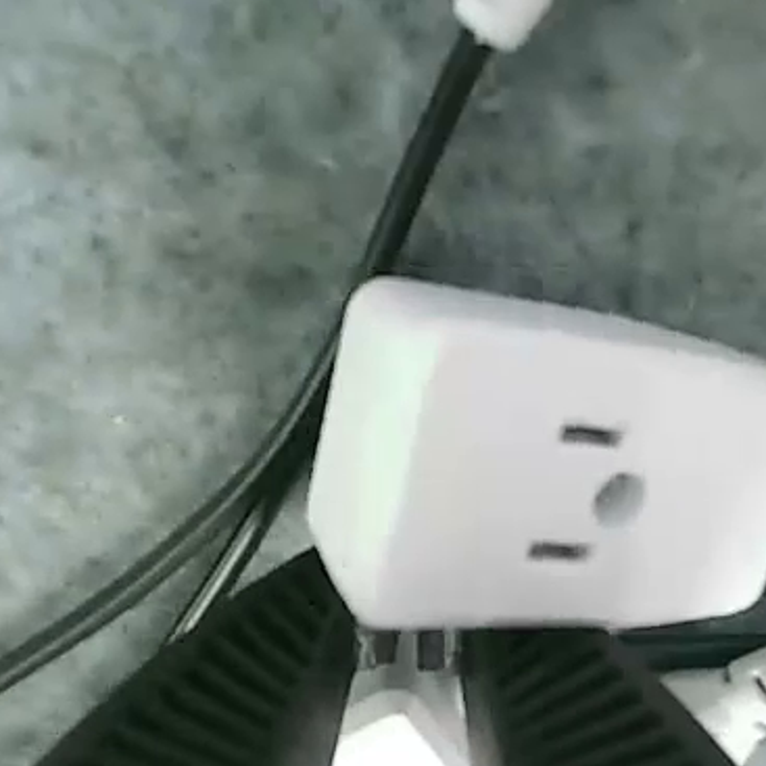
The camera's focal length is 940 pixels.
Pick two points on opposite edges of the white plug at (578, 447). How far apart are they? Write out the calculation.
True span ≈ 3.3 cm
Endpoints: (549, 621), (601, 317)
Apparent span = √((601 − 549)² + (621 − 317)²) = 308 px
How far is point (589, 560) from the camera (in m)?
0.098
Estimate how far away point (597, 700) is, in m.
0.095
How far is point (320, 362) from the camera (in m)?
0.110
